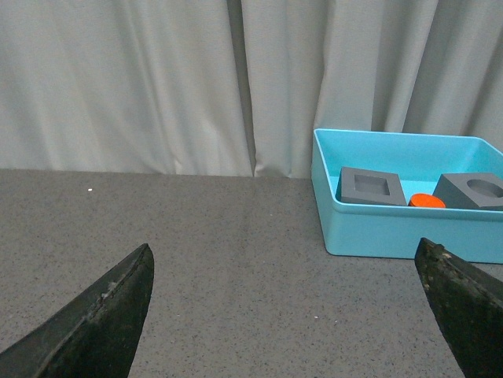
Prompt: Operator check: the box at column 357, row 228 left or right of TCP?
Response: I'd say right.

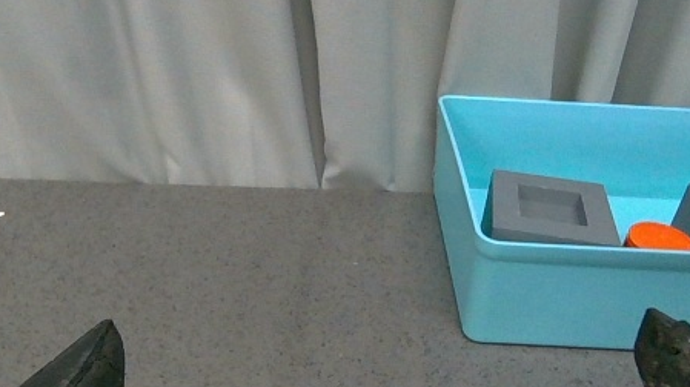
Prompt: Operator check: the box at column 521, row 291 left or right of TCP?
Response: I'd say right.

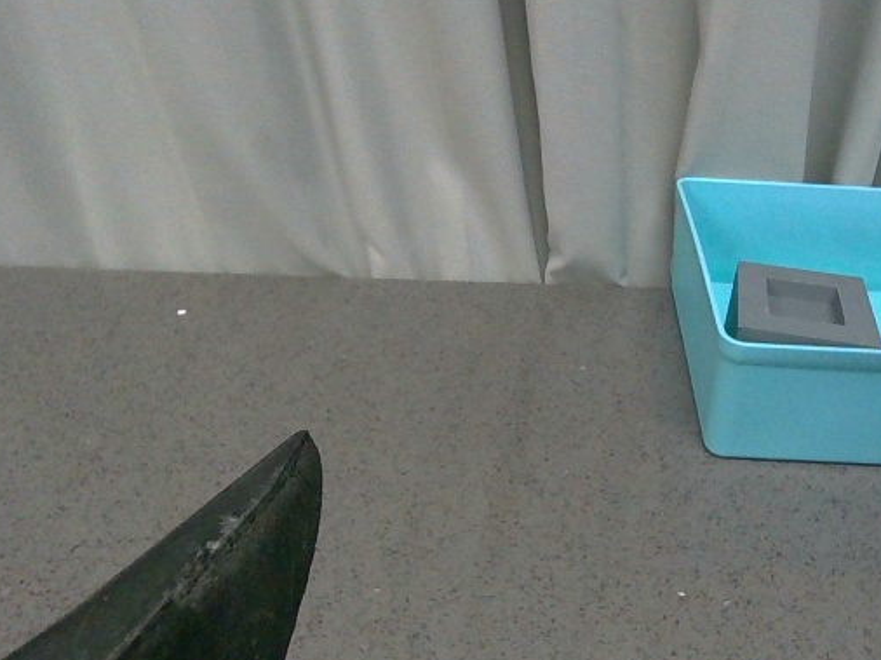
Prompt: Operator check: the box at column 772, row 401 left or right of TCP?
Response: I'd say right.

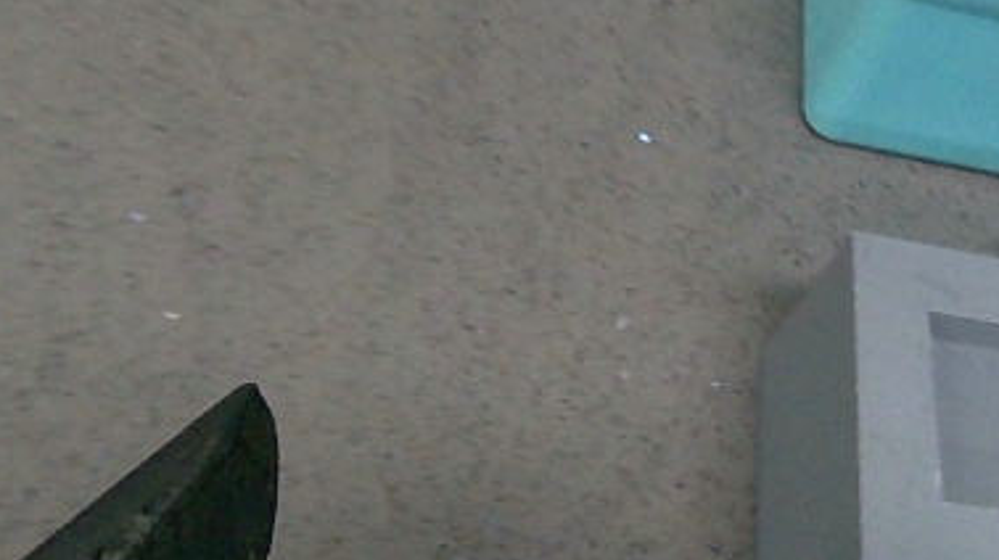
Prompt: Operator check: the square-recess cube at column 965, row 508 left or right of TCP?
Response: I'd say right.

